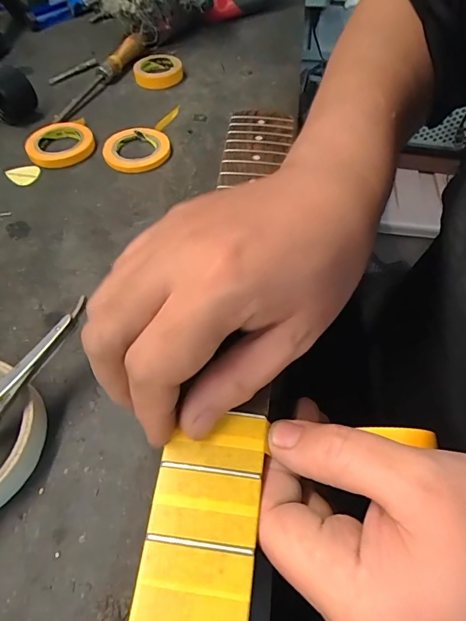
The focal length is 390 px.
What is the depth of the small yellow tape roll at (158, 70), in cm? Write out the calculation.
Edge pixels: (132, 72), (184, 72)
Actual span ≈ 5.6 cm
Apparent span = 184 - 132 = 52 px
Distance = focal length · actual span / apparent span = 390 · 5.6 / 52 = 42.0 cm
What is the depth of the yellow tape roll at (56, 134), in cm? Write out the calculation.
Edge pixels: (25, 152), (95, 138)
Actual span ≈ 6.5 cm
Apparent span = √((95 - 25)² + (152 - 138)²) = 71 px
Distance = focal length · actual span / apparent span = 390 · 6.5 / 71 = 35.7 cm
